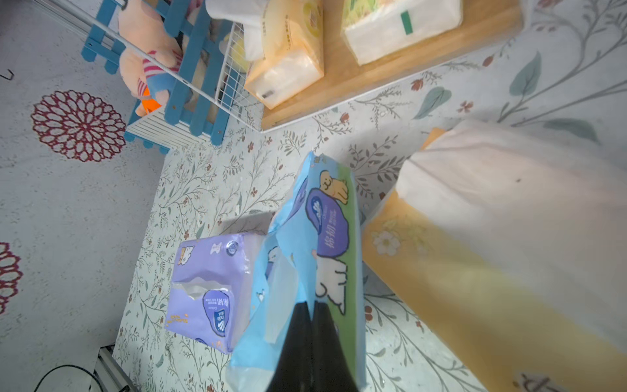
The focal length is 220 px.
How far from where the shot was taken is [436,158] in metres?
0.124

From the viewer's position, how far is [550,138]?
0.144 m

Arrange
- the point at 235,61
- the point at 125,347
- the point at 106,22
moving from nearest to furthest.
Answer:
the point at 235,61, the point at 125,347, the point at 106,22

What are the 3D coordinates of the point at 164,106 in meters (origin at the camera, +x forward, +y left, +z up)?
(0.373, 0.249, 0.135)

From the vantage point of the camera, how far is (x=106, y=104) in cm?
60.7

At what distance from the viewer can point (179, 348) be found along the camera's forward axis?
33.9 cm

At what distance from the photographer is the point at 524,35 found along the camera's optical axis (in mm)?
168

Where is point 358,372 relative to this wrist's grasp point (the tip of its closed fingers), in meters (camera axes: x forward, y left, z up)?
(-0.006, -0.019, -0.018)

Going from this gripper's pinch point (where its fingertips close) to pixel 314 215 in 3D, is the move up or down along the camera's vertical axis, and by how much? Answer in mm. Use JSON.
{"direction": "up", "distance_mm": 39}

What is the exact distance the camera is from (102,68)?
610 millimetres

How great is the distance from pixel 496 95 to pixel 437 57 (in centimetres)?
5.8

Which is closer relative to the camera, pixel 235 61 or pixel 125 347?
pixel 235 61

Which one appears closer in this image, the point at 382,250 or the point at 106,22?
the point at 382,250

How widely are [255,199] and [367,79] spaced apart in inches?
8.06

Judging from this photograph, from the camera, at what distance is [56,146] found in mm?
524

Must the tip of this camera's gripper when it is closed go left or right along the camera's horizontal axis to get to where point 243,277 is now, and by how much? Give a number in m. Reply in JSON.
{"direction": "left", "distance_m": 0.065}

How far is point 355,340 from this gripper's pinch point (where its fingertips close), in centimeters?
2.1

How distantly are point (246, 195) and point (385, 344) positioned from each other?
251mm

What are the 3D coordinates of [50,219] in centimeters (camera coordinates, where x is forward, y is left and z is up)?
(50.6, 60.3, -5.9)

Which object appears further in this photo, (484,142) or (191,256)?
(191,256)

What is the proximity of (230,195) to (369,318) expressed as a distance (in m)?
0.272

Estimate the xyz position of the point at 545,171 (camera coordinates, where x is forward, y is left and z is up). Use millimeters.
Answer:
(103, -111, 9)

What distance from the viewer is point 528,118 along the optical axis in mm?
153

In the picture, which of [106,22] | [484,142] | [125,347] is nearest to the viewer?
[484,142]

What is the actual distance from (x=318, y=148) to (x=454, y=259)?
19.1 cm

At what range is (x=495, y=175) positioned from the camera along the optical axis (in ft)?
0.362

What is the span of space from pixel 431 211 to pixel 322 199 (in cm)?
6.0
